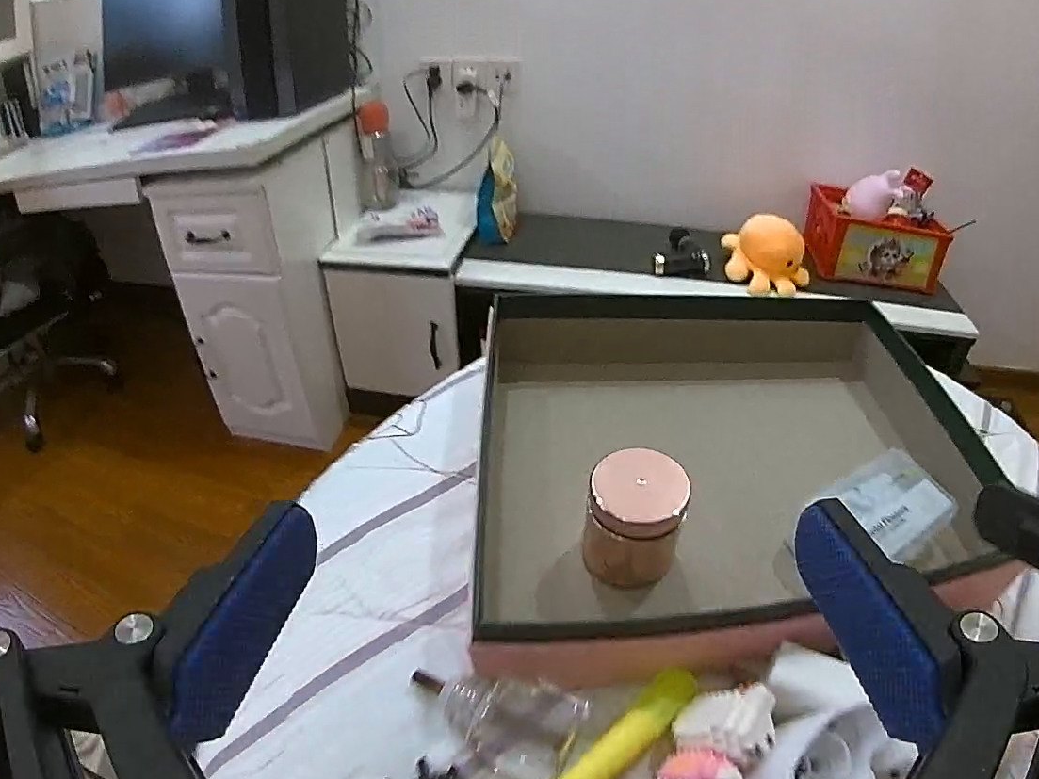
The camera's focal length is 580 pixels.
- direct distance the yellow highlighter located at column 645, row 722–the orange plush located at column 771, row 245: 108.0 centimeters
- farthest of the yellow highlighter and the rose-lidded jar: the rose-lidded jar
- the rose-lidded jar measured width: 4.1 centimeters
